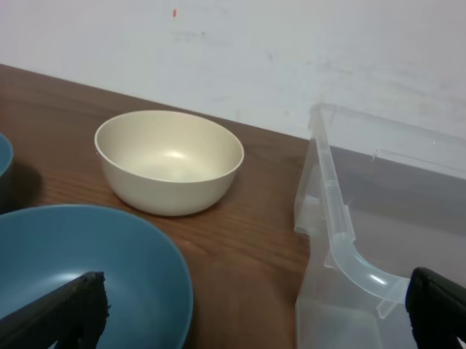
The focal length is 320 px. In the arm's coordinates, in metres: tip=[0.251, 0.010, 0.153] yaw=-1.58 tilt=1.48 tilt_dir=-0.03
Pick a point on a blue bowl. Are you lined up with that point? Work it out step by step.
Blue bowl: at (25, 251)
Going straight down, the gripper lands: below the picture
Error right in the picture ≈ -0.148 m
Error up in the picture ≈ 0.113 m
Picture right, in the arm's axes = (cos(yaw), sin(yaw)) = (cos(-1.58), sin(-1.58)) = (-0.009, -1.000)
Picture up, in the arm's axes = (-sin(yaw), cos(yaw)) = (1.000, -0.009)
Move = error right × picture right + error up × picture up = -0.148 × (-0.009, -1.000) + 0.113 × (1.000, -0.009) = (0.114, 0.147) m
New position = tip + move = (0.251, 0.010) + (0.114, 0.147) = (0.365, 0.157) m
Distance to move = √(0.114² + 0.147²) = 0.186 m
Lined up (within 0.02 m)? 0.186 ≥ 0.02, so no
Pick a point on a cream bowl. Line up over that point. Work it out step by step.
Cream bowl: at (172, 154)
Going straight down, the gripper lands: below the picture
Error right in the picture ≈ -0.076 m
Error up in the picture ≈ 0.324 m
Picture right, in the arm's axes = (cos(yaw), sin(yaw)) = (cos(-1.58), sin(-1.58)) = (-0.009, -1.000)
Picture up, in the arm's axes = (-sin(yaw), cos(yaw)) = (1.000, -0.009)
Move = error right × picture right + error up × picture up = -0.076 × (-0.009, -1.000) + 0.324 × (1.000, -0.009) = (0.325, 0.073) m
New position = tip + move = (0.251, 0.010) + (0.325, 0.073) = (0.576, 0.083) m
Distance to move = √(0.325² + 0.073²) = 0.333 m
Lined up before the move (within 0.02 m)? 0.333 ≥ 0.02, so no
